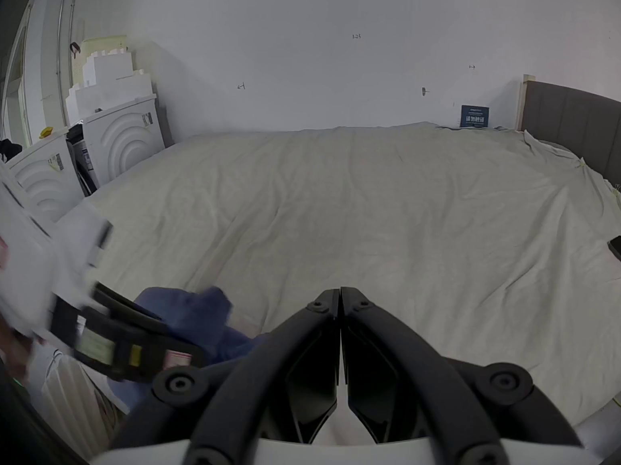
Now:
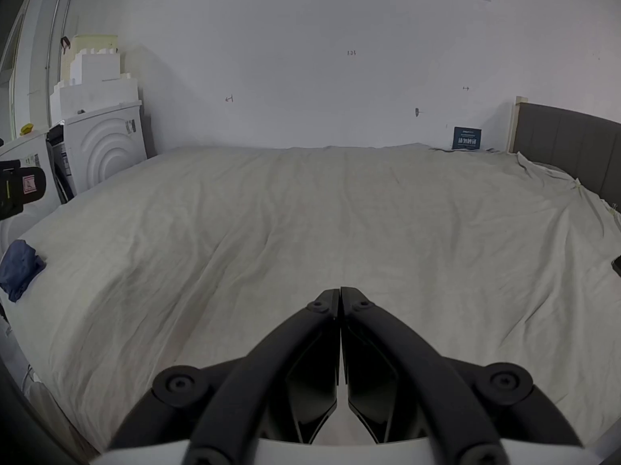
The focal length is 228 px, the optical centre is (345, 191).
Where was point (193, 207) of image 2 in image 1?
[212, 188]
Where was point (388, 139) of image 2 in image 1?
[396, 118]
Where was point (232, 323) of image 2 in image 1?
[245, 279]
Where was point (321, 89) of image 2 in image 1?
[329, 73]
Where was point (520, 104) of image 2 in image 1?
[527, 83]
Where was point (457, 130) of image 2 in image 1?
[464, 108]
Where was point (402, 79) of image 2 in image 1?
[408, 59]
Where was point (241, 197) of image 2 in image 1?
[255, 177]
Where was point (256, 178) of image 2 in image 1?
[268, 159]
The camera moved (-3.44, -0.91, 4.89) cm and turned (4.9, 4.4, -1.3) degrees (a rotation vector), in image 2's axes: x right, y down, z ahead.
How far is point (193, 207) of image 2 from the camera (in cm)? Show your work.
In image 1: (212, 188)
Lens distortion: too large to triangulate
Estimated depth ≈ 46.6 cm
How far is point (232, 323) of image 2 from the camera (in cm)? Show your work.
In image 1: (245, 279)
Lens distortion: too large to triangulate
Estimated depth ≈ 22.3 cm
